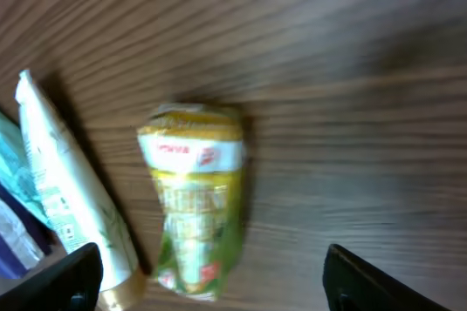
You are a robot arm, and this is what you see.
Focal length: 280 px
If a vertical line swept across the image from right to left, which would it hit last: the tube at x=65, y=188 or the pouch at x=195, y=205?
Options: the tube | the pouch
the tube
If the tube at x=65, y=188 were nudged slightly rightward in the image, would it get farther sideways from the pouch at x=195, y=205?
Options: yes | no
no
